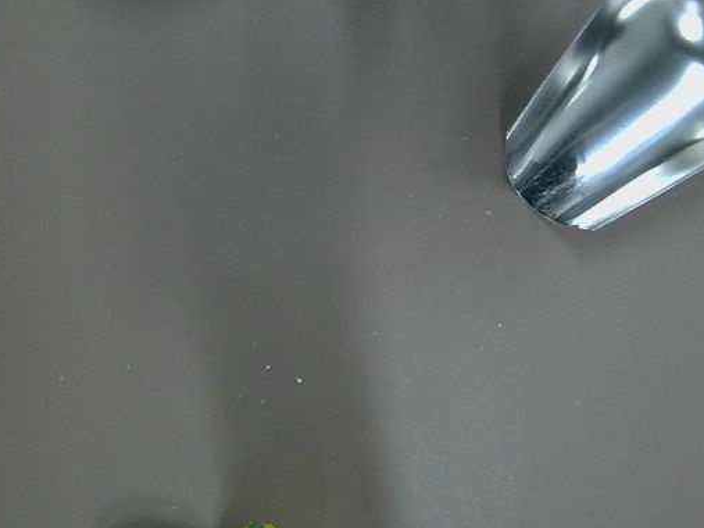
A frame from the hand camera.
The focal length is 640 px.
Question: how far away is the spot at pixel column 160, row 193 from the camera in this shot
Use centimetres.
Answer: 37.0 cm

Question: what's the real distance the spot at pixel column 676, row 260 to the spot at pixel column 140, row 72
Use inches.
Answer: 12.4 in

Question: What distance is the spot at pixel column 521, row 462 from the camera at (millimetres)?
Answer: 358 mm

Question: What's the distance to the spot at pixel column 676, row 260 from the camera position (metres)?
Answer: 0.340 m

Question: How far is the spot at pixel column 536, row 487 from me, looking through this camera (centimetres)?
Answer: 35.8 cm

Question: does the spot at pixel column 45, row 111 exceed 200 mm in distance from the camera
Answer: Yes

